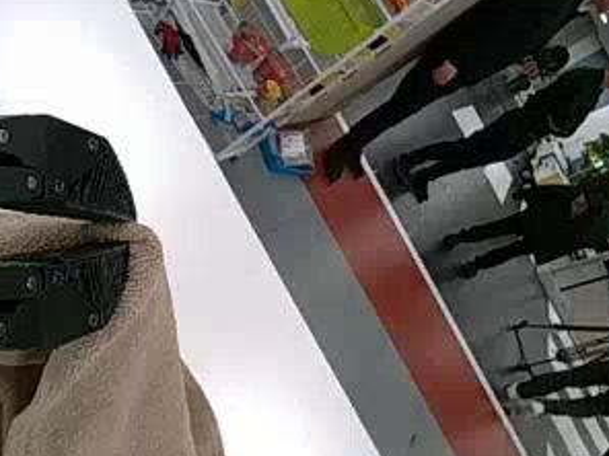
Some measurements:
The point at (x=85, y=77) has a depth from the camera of 1.7 feet.
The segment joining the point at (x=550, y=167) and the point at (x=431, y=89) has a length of 25.8 feet.
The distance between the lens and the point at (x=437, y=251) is 11.7 feet.
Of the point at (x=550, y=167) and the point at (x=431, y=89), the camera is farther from the point at (x=550, y=167).
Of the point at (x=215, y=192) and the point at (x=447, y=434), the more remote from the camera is the point at (x=447, y=434).
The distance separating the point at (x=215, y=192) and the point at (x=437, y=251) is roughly 10.5 feet.
